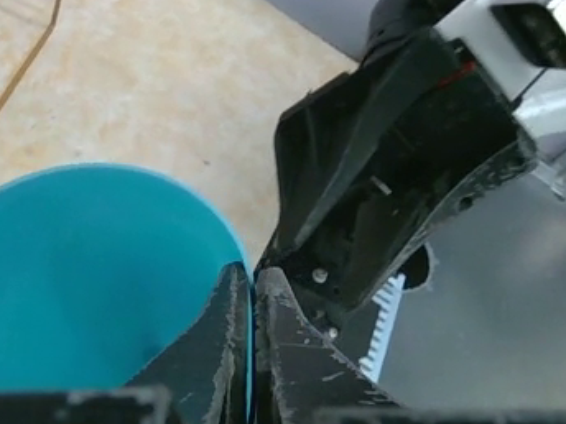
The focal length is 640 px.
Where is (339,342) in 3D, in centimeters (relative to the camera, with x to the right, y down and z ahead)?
(4.7, 10.9, 54.4)

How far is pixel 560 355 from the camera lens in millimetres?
666

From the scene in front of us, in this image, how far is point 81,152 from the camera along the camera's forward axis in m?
0.534

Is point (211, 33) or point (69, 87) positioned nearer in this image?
point (69, 87)

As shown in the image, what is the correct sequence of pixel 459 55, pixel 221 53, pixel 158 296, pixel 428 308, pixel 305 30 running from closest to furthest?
pixel 158 296 < pixel 459 55 < pixel 428 308 < pixel 221 53 < pixel 305 30

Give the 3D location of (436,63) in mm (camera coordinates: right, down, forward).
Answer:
(70, -68, 294)

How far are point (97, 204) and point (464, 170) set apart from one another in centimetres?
21.5

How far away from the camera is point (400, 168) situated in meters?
0.344

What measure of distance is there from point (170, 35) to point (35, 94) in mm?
177

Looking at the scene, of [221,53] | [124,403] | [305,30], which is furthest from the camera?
[305,30]

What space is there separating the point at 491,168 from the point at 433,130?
0.110 feet

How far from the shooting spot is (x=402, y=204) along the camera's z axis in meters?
0.336

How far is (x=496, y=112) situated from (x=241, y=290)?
0.225 metres

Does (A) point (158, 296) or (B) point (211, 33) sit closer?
(A) point (158, 296)

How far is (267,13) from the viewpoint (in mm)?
767

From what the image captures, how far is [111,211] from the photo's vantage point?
0.160 meters

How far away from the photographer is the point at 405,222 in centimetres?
32.8

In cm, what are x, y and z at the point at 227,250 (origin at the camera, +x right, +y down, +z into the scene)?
(-1.4, 0.9, 15.9)

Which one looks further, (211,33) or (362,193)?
(211,33)

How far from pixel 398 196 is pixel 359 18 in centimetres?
53.8

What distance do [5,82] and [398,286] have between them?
0.399 meters

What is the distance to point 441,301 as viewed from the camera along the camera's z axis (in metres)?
0.632

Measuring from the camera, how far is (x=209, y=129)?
2.029 feet
